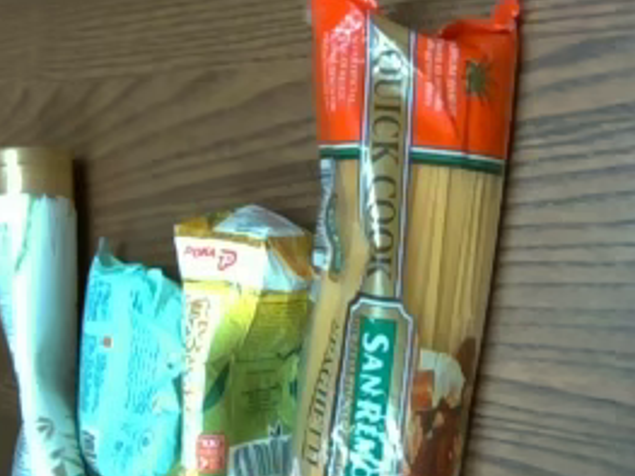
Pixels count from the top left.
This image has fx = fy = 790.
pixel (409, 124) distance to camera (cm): 27.2
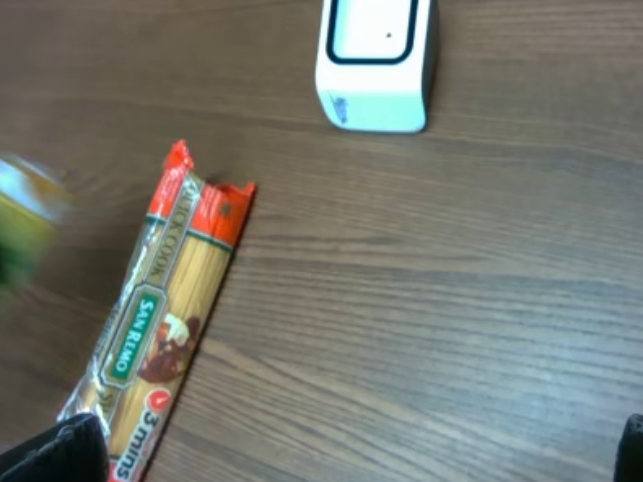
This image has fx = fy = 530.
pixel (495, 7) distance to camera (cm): 47.3
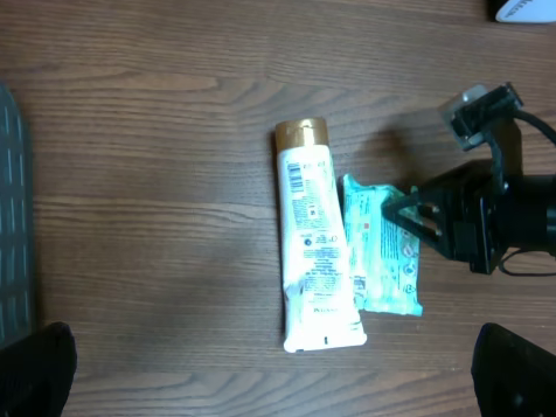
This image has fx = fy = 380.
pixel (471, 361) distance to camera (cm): 9.0
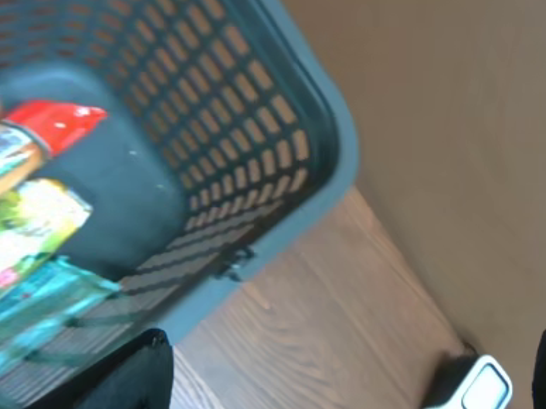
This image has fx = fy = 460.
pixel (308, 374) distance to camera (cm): 61.0
